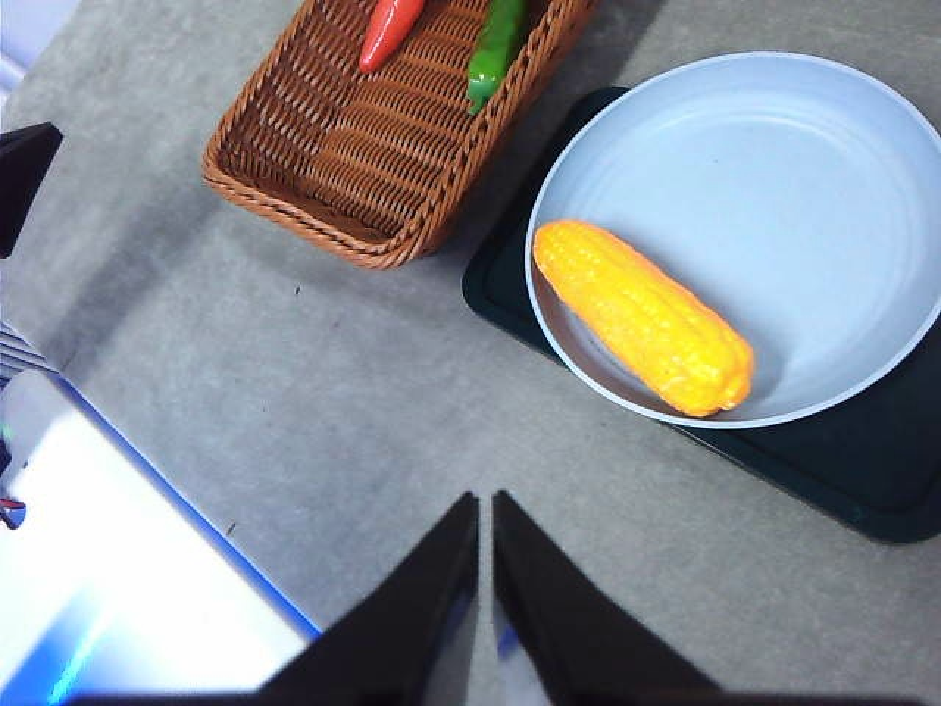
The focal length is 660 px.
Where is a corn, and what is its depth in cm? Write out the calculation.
Position in the image: (643, 315)
Edges: (532, 243), (747, 395)
Span in the image = sqrt((747 - 532)^2 + (395 - 243)^2) = 263 px
True span ≈ 13.1 cm
Depth = focal length * true span / span in the image = 660 * 13.1 / 263 = 32.9 cm
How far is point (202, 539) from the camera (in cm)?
41.2
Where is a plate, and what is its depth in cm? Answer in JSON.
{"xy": [824, 163], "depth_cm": 33.8}
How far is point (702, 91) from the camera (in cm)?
36.5
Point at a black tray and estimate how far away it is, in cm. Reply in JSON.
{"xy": [868, 471], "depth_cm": 28.7}
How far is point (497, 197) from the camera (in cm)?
41.5
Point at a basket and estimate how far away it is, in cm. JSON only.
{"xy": [340, 221], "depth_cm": 41.0}
